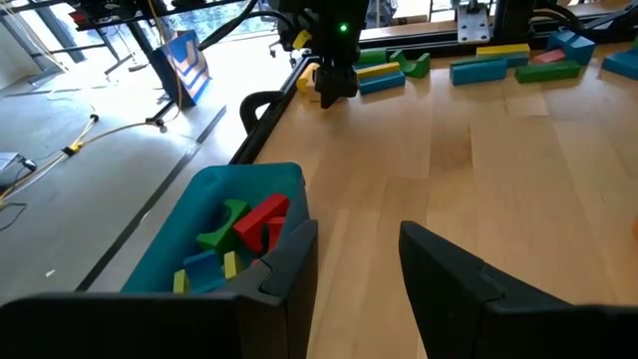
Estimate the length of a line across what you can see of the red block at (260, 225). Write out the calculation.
Physical span: about 6.3 cm
Edge pixels: (244, 242), (287, 199)
Span in pixels = sqrt((287 - 244)^2 + (242 - 199)^2) = 61 px
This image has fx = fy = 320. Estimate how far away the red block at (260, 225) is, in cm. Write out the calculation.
Depth = focal length * physical span / span in pixels = 320 * 6.3 / 61 = 33.0 cm
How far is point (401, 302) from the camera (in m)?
0.27
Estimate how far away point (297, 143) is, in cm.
47.3
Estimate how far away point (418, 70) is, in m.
0.53
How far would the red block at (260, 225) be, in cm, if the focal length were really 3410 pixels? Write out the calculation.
Depth = focal length * physical span / span in pixels = 3410 * 6.3 / 61 = 352.2 cm
